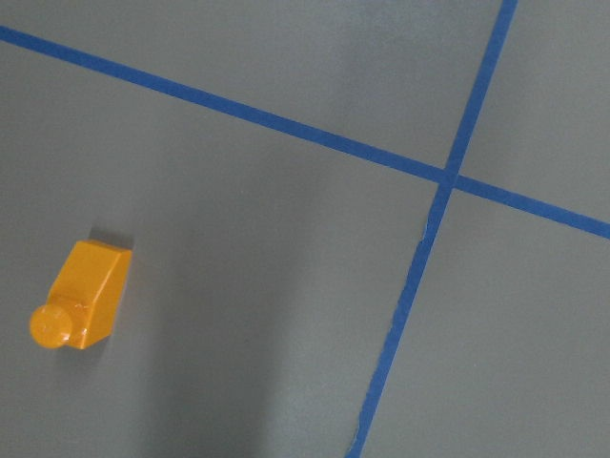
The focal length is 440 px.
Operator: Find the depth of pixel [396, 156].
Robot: About 305mm
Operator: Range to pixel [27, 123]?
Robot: About 311mm
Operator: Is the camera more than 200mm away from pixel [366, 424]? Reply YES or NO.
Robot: YES
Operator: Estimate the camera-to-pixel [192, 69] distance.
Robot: About 307mm
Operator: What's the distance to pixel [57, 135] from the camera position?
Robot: About 311mm
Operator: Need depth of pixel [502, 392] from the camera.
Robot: About 308mm
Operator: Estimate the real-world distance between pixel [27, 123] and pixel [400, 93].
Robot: About 263mm
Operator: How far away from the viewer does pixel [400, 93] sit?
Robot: About 304mm
